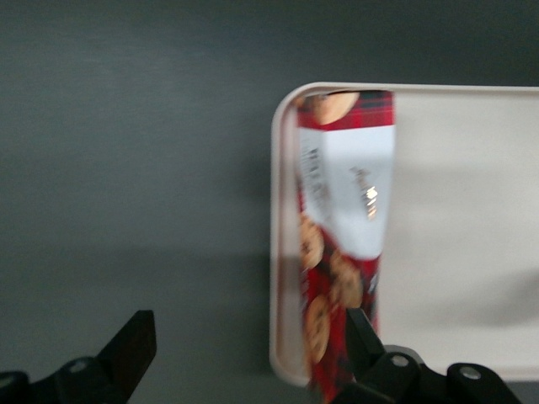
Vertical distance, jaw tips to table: 4.7in
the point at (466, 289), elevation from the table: 0.0in
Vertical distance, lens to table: 10.5in
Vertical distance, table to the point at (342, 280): 3.4in
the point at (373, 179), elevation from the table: 3.3in
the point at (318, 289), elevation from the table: 2.9in
